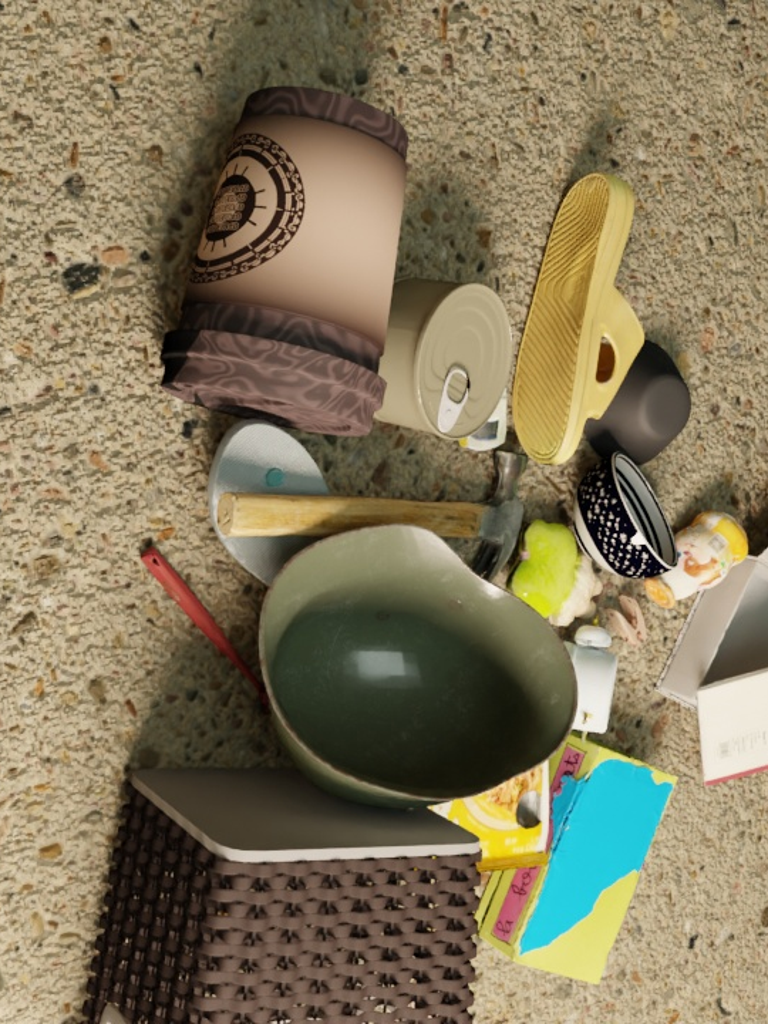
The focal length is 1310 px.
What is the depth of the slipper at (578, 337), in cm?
116.1
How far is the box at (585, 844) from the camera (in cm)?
126.4
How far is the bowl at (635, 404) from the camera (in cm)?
123.5
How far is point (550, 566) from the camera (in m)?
1.198
